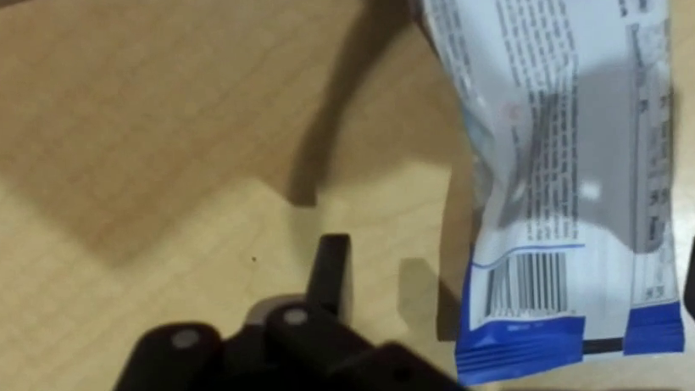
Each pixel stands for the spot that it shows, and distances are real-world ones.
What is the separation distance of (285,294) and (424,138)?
0.07m

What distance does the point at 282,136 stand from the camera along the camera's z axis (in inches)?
7.65

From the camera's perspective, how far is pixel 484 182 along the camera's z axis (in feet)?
0.57

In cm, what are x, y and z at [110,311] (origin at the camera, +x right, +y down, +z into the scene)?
(-8.0, 3.9, 22.0)

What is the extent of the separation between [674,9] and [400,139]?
8.6 centimetres

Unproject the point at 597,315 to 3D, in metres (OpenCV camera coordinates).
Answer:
(0.075, 0.036, 0.179)

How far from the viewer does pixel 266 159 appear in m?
0.20

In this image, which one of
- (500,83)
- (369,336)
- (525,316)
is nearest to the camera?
(500,83)

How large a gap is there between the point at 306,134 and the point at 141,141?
52 millimetres

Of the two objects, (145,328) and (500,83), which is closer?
(500,83)

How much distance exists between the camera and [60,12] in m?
0.20

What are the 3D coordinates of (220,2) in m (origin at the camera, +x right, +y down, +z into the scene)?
(-0.037, -0.056, 0.187)

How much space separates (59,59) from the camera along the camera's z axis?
199mm

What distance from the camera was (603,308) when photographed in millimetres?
178

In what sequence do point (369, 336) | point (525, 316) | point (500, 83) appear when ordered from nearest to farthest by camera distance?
point (500, 83), point (525, 316), point (369, 336)

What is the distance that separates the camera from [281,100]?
0.19 m

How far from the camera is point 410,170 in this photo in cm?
19.1

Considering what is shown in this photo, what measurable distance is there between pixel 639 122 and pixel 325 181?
9.3cm

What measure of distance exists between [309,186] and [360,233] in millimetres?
22

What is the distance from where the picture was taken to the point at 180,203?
0.20 m

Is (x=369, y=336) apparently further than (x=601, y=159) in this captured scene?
Yes

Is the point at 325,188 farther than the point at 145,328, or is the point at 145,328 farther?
the point at 145,328
